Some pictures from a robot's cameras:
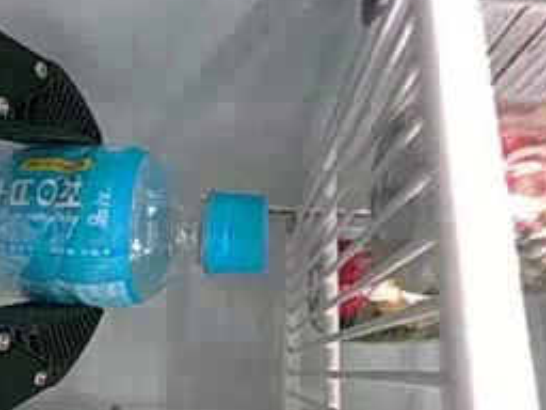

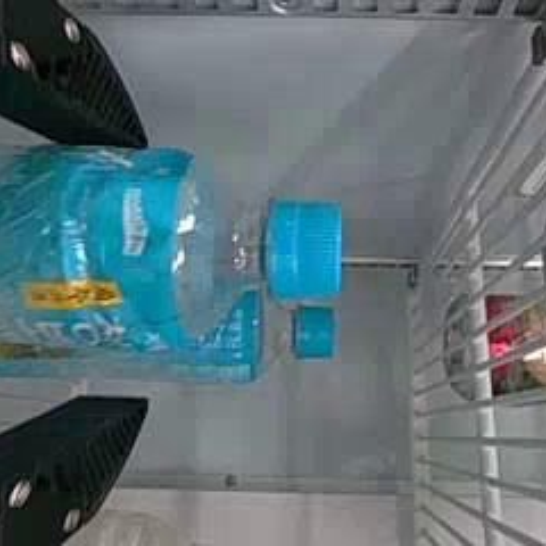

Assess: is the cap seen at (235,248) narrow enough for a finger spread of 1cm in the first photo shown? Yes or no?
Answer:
no
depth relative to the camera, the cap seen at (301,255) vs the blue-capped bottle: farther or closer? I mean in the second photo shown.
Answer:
closer
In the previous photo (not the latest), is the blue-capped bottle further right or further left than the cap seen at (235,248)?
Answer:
left
